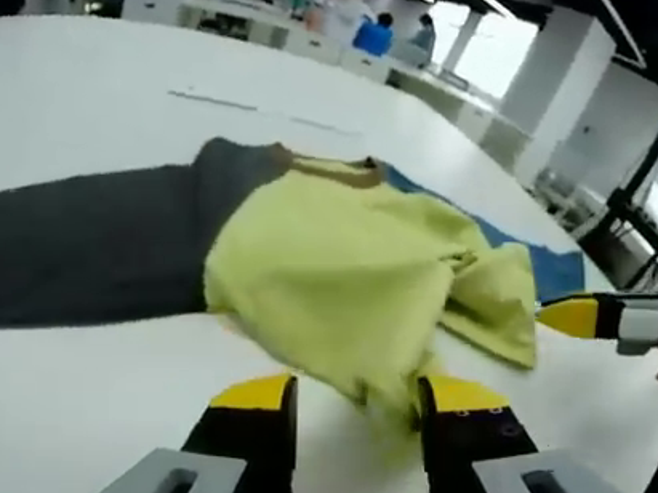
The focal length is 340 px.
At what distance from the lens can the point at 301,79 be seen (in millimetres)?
673

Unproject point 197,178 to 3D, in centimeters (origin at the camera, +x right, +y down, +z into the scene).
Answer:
(-10.5, -5.3, 25.2)

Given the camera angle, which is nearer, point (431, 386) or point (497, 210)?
point (431, 386)

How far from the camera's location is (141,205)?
0.213m

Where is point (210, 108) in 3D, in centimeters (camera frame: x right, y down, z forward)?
(-15.2, -17.2, 38.6)

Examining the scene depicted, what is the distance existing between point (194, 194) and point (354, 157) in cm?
23.6

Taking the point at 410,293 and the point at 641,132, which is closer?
the point at 410,293

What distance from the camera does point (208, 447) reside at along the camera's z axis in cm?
6.9

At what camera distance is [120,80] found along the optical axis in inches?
14.30

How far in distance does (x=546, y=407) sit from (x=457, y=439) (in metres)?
0.195

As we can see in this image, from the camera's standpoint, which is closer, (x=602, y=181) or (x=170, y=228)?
(x=170, y=228)

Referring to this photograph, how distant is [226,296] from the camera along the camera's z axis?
0.577ft

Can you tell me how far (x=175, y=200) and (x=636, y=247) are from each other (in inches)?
85.48

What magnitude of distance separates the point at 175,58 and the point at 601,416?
2.591ft

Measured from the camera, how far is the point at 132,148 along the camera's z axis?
0.261 metres

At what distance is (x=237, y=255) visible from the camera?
20.1 cm

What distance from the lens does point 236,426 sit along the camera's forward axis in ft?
0.261
